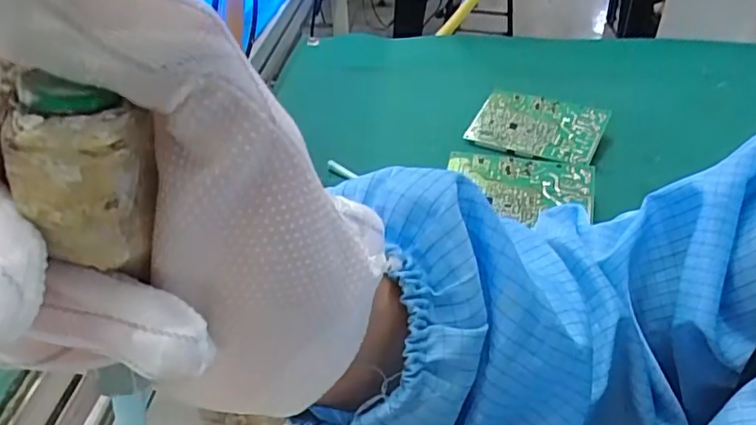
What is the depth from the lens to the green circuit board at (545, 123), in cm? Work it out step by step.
Edges: (476, 113), (601, 139)
Actual span across the view ≈ 14.3 cm
Span in pixels = √((601 - 476)² + (139 - 113)²) = 128 px
Focal length ≈ 590 px
Depth = focal length × actual span / span in pixels = 590 × 14.3 / 128 = 65.9 cm
